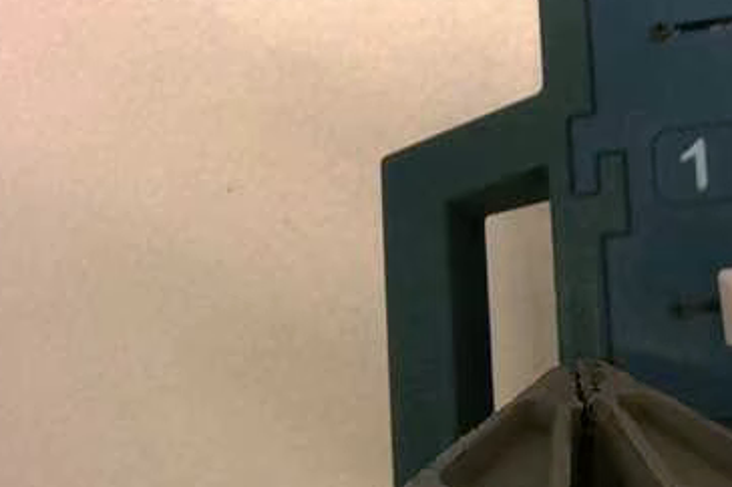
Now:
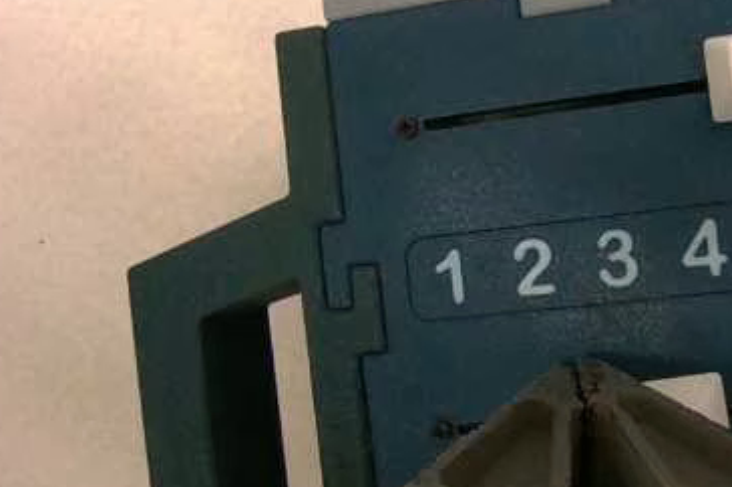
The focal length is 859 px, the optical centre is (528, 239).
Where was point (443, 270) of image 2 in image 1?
[688, 158]
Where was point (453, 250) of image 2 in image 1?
[699, 140]
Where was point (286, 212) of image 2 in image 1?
[538, 106]
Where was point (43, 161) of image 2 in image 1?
[238, 116]
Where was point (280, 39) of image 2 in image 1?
out of view
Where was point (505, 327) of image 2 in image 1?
out of view
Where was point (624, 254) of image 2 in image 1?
out of view
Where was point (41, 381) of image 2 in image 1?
[218, 321]
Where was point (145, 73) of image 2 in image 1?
[342, 37]
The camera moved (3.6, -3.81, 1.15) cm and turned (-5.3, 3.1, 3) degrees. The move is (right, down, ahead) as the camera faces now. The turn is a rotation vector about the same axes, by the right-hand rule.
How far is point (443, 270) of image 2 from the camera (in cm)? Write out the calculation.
Match in image 1: (688, 158)
Lens distortion: small
With the camera's turn undone = (688, 158) rotated by (5.3, -3.1, -3) degrees = (636, 71)
Disparity in y = 71 - 270 = -199 px
Pixels from centre = 71 - 239 = -168 px
Depth = (focal length × move down - pixels from centre × move ahead) / disparity = (859 × (-3.81) - (-168) × 1.15) / (-199) = (-3272.79 - (-193.2)) / (-199) = -3079.59 / (-199) = 15.5 cm
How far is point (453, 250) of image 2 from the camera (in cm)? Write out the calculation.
Match in image 1: (699, 140)
Lens distortion: small
With the camera's turn undone = (699, 140) rotated by (5.3, -3.1, -3) degrees = (646, 52)
Disparity in y = 52 - 250 = -198 px
Pixels from centre = 52 - 239 = -187 px
Depth = (focal length × move down - pixels from centre × move ahead) / disparity = (859 × (-3.81) - (-187) × 1.15) / (-198) = (-3272.79 - (-215.05)) / (-198) = -3057.74 / (-198) = 15.4 cm
